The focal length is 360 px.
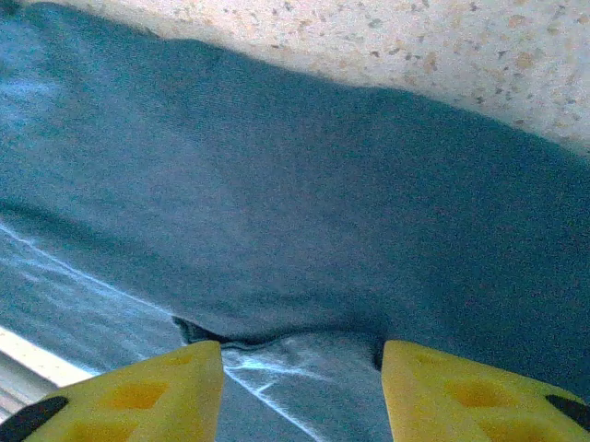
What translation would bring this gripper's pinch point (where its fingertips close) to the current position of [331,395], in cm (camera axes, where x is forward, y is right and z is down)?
(5.1, 1.3, 3.4)

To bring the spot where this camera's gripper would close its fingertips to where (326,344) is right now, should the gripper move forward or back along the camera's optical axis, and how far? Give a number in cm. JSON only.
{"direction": "forward", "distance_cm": 4.4}

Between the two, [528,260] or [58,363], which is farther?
[58,363]

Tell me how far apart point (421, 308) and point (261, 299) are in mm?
63

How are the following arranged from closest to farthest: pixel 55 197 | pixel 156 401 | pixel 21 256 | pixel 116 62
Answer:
pixel 156 401, pixel 116 62, pixel 55 197, pixel 21 256

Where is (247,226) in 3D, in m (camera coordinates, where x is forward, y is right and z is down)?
(0.142, -0.019, 0.001)

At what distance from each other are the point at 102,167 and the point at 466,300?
15.7 cm

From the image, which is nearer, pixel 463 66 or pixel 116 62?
pixel 463 66

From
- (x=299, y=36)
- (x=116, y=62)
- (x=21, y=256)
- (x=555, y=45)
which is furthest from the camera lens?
(x=21, y=256)

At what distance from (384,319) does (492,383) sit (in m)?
0.063

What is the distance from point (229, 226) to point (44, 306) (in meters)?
0.167

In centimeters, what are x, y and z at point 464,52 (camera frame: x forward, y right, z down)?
(9.9, 4.6, -4.8)

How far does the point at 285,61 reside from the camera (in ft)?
0.386

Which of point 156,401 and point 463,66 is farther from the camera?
point 463,66

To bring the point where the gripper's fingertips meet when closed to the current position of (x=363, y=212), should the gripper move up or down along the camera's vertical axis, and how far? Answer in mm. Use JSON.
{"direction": "up", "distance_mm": 39}

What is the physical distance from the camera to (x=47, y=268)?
8.38 inches

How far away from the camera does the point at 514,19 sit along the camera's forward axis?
92 millimetres

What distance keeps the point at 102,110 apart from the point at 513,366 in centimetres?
18.0

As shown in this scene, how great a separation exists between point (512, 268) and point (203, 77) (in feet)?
0.392

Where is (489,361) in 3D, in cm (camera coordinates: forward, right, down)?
(12.2, 6.6, 4.7)

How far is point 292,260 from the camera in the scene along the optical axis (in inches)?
5.51

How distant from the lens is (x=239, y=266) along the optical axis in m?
0.150

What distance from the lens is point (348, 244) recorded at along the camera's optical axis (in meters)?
0.127

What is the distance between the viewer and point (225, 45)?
123 millimetres

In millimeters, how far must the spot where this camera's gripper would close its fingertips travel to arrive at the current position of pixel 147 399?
38

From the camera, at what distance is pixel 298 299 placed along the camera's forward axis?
0.469ft

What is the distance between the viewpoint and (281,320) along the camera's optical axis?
0.148m
